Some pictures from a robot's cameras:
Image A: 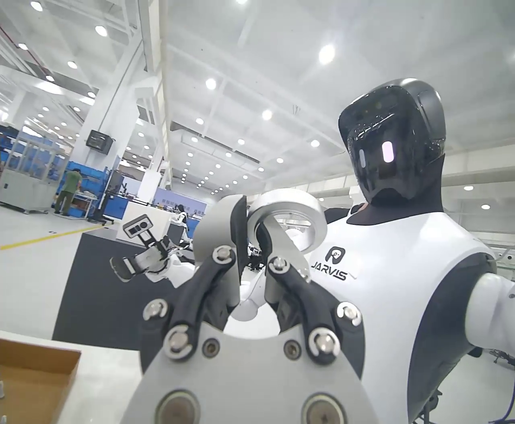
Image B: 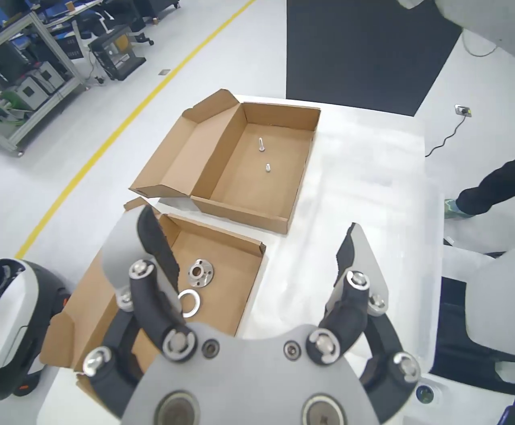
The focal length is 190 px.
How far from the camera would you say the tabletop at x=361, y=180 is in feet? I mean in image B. That's 1.4 feet.
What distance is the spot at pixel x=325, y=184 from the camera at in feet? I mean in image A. 22.8 feet or so.
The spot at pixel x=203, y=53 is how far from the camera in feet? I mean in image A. About 13.7 feet.
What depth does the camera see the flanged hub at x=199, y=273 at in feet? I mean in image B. 1.3 feet or so.
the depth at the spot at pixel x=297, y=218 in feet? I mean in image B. Roughly 1.4 feet from the viewpoint.
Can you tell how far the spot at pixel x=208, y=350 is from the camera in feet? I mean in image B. About 0.2 feet from the camera.
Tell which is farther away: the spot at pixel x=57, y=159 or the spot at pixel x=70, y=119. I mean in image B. Looks like the spot at pixel x=70, y=119.
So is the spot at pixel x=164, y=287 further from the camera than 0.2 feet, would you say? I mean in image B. Yes.
